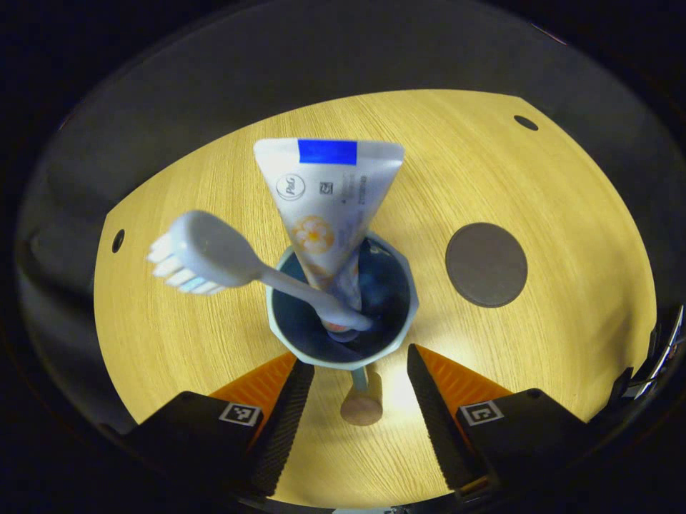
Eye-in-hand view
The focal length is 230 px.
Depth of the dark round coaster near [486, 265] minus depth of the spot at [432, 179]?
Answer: -47 millimeters
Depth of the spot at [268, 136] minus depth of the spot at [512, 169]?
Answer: 89 millimeters
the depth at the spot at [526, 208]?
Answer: 224 millimeters
